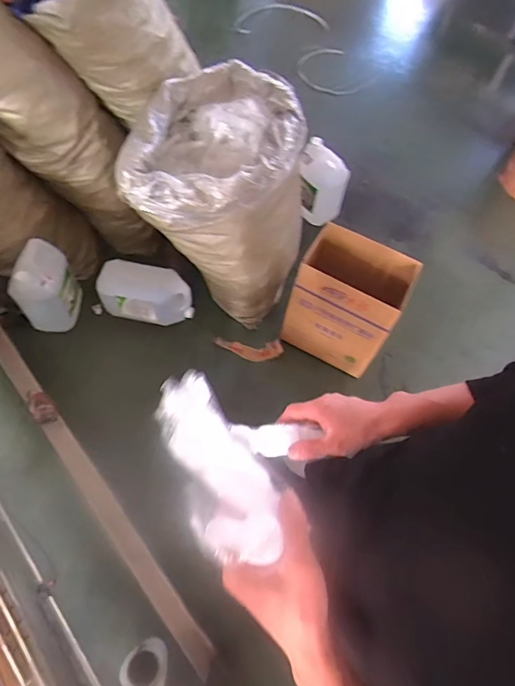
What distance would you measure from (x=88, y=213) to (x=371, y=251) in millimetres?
1107

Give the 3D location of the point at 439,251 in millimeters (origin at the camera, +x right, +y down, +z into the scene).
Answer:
(863, -436, 2052)

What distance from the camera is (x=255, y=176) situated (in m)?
1.307

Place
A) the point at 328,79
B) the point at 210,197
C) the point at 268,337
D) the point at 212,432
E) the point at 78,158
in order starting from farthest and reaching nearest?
the point at 328,79
the point at 268,337
the point at 78,158
the point at 210,197
the point at 212,432

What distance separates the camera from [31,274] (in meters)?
1.489

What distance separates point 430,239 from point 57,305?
168.7cm

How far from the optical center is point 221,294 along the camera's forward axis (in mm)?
1707

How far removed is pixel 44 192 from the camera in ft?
5.169

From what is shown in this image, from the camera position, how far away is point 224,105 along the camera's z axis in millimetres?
1498

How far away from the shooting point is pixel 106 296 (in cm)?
163.7

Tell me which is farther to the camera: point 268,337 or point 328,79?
point 328,79

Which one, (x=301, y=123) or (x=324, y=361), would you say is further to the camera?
(x=324, y=361)

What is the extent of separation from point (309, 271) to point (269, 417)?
60.5 centimetres

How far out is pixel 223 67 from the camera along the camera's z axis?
138.3cm

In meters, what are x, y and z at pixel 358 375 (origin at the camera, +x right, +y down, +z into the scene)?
(0.390, 0.124, 1.665)

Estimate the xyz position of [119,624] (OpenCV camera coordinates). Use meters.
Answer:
(-0.407, 0.829, 1.276)

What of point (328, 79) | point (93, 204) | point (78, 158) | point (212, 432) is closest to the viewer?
point (212, 432)

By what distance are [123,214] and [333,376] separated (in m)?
1.049

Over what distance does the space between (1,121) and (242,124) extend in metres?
0.779

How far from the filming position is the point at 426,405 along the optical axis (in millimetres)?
514

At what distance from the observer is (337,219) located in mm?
2065

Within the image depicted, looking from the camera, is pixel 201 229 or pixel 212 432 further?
pixel 201 229

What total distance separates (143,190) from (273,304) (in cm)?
69.8
